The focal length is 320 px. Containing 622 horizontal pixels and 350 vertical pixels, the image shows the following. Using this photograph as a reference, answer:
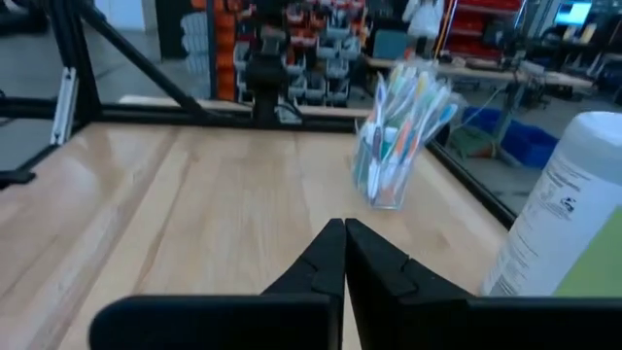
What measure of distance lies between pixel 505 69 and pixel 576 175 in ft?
8.561

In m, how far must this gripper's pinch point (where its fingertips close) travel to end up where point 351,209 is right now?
0.369

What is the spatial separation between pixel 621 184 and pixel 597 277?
0.259 ft

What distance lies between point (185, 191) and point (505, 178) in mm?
2736

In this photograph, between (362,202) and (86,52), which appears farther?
(86,52)

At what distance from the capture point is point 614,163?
0.214 meters

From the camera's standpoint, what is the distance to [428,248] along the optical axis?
415 mm

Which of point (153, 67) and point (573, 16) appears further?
point (573, 16)

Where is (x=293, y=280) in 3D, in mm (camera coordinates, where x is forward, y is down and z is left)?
(63, 21, 4)

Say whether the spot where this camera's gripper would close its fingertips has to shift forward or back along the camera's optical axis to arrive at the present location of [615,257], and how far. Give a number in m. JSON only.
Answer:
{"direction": "forward", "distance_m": 0.122}

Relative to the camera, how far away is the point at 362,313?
0.264 feet

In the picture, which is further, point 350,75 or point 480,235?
point 350,75

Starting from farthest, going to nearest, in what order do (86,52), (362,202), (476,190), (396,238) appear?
(86,52), (476,190), (362,202), (396,238)

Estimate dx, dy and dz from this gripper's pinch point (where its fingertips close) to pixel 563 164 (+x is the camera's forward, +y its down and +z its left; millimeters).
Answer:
(135, -28, -187)

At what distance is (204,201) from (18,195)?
24.2 centimetres

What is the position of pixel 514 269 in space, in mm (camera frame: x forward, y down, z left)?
(289, 86, -188)

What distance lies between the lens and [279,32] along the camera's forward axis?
2.008ft

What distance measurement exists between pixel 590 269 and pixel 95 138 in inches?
28.63

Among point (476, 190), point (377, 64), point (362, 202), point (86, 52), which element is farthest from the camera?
point (377, 64)

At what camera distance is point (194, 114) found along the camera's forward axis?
672 mm

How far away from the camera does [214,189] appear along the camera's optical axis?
485 mm

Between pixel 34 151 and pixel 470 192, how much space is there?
755 mm

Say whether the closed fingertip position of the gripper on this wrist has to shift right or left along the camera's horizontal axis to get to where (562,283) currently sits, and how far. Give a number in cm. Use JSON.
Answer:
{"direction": "right", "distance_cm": 19.8}

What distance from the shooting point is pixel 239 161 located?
0.568 m

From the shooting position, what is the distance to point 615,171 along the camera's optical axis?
0.703 ft

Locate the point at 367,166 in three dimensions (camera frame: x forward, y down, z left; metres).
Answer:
(0.482, -0.016, -0.085)

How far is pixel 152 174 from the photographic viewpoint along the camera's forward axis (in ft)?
1.643
